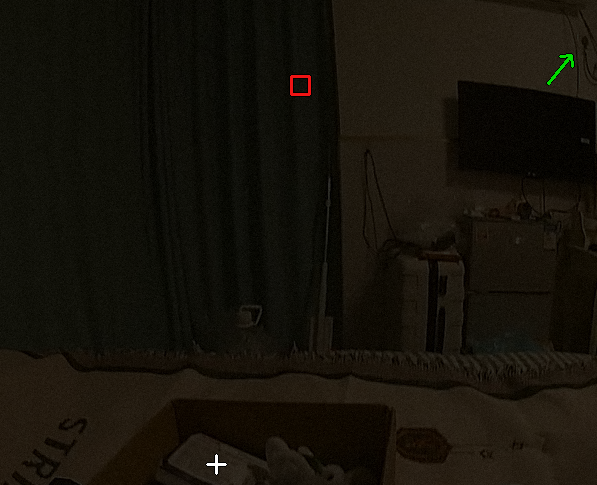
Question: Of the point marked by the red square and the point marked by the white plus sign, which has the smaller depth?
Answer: I'd say the point marked by the white plus sign.

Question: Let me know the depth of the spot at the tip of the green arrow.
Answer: Depth: 1.95 m.

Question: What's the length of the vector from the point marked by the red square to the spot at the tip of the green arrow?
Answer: roughly 1.35 m

